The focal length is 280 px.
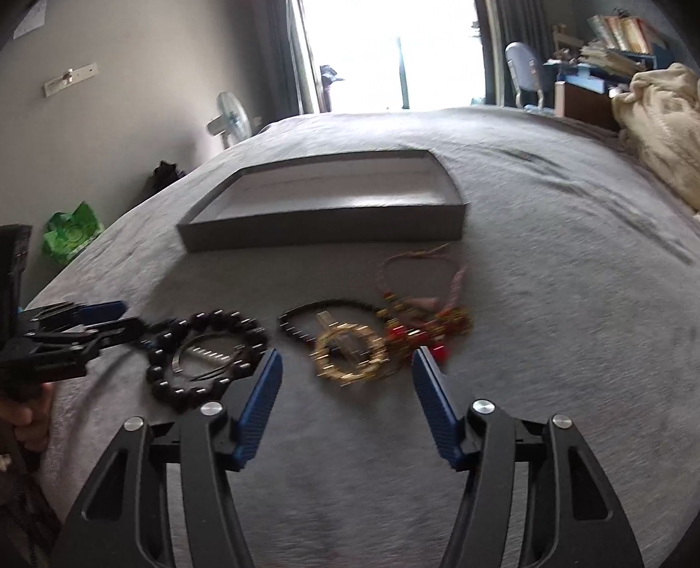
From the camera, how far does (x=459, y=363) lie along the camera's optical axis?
145 mm

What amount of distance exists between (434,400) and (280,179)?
40.1 centimetres

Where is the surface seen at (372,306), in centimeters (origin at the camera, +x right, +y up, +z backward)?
(1.5, -1.5, -18.6)

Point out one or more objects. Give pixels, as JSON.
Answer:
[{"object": "gold bracelet", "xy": [348, 358]}]

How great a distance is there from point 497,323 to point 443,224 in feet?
0.34

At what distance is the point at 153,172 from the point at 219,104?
1.996 ft

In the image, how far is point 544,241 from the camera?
0.715 feet

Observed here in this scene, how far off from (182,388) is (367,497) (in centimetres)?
11.7

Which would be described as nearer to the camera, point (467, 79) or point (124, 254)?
point (124, 254)

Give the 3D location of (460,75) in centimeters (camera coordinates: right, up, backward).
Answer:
(101.4, 190.9, -187.2)

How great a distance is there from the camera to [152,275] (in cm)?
25.4

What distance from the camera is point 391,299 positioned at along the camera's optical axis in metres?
0.19

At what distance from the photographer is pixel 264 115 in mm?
2192

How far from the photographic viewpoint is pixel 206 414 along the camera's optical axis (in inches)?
2.63

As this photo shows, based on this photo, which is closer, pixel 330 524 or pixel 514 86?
pixel 330 524

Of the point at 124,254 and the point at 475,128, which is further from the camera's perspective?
the point at 475,128

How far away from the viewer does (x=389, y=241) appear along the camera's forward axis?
0.25 metres

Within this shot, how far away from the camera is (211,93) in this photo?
5.018ft
